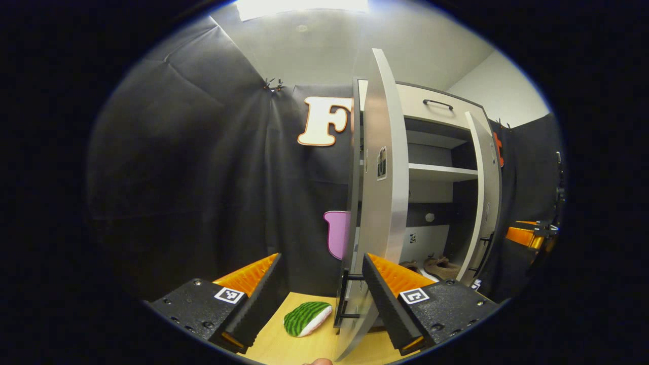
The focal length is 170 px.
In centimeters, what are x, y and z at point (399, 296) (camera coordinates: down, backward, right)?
(7.4, -6.6, 4.3)

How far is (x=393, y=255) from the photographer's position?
16.1cm

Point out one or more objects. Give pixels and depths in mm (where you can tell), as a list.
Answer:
- white shelf [440,173]: 427 mm
- green striped cushion [306,318]
- brown shoe [440,265]: 468 mm
- shoe cabinet [438,109]: 373 mm
- pale wooden floor [284,345]

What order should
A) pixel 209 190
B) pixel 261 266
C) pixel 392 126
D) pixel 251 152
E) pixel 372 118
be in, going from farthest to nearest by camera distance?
pixel 251 152 > pixel 209 190 > pixel 372 118 > pixel 392 126 > pixel 261 266

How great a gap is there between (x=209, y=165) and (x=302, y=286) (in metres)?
0.833

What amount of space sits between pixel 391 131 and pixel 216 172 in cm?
59.1

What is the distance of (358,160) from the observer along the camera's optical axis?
37.3cm

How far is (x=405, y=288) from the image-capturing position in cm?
7.7

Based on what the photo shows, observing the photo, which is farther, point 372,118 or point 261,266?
point 372,118

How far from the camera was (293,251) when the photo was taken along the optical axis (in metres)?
0.741

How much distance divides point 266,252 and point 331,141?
686 mm

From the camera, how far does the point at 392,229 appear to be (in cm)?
16.5

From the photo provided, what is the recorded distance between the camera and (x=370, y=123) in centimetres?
29.7

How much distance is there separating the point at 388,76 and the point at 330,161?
582 millimetres

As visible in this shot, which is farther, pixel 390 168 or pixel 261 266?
pixel 390 168

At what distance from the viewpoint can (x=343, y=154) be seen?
2.463ft

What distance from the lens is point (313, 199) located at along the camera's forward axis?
29.96 inches

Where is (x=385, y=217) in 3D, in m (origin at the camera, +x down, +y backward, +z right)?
(0.046, -0.188, 0.075)
